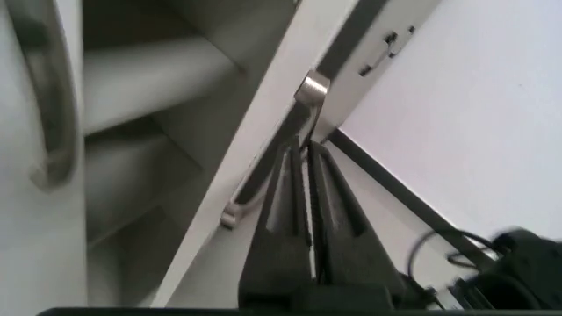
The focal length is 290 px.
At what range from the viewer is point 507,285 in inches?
7.16
